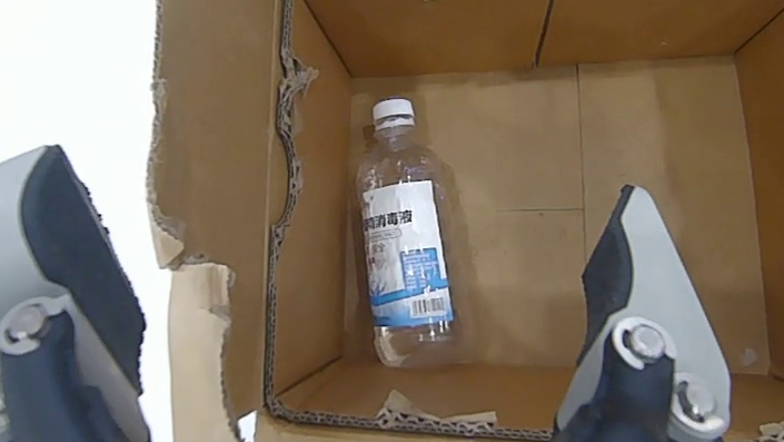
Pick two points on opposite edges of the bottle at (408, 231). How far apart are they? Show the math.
True size: about 5.2 cm
Edge pixels: (365, 236), (442, 228)
Size in pixels = sqrt((442 - 365)^2 + (236 - 228)^2) = 77 px
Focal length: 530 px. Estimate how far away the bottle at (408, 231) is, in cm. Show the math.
Distance from the camera = focal length * true size / size in pixels = 530 * 5.2 / 77 = 35.8 cm
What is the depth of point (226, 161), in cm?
22.2
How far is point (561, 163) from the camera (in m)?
0.394
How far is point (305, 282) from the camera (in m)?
0.317
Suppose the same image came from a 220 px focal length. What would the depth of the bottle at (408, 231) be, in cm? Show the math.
Distance from the camera = focal length * true size / size in pixels = 220 * 5.2 / 77 = 14.9 cm
